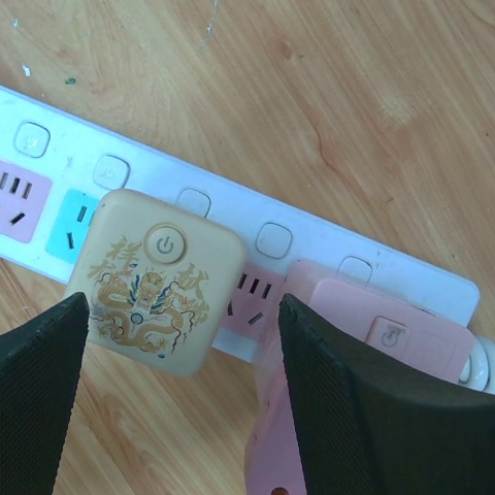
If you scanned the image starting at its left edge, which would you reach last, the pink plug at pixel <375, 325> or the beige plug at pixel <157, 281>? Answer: The pink plug.
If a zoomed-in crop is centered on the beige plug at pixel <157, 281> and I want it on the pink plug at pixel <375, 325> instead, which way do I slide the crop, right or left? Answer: Right.
